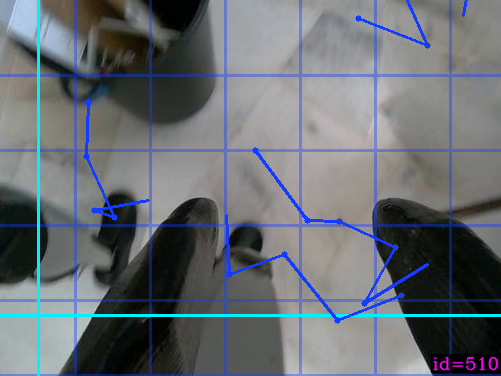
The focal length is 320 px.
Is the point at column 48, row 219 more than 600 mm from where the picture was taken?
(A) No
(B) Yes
(A) No

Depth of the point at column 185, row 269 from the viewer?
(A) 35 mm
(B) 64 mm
(B) 64 mm

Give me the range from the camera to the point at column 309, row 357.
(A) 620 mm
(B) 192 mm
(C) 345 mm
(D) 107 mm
(A) 620 mm

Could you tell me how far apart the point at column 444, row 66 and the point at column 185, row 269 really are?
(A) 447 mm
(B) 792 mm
(B) 792 mm

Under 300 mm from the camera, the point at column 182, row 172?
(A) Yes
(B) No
(B) No

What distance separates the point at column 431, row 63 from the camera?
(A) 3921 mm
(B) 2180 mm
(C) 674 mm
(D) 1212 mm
(C) 674 mm

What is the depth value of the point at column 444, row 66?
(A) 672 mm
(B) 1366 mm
(A) 672 mm

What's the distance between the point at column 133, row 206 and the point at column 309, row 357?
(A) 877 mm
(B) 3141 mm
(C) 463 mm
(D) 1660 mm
(C) 463 mm

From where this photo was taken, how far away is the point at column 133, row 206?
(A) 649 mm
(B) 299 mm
(A) 649 mm

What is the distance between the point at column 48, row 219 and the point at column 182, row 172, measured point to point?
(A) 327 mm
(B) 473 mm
(A) 327 mm

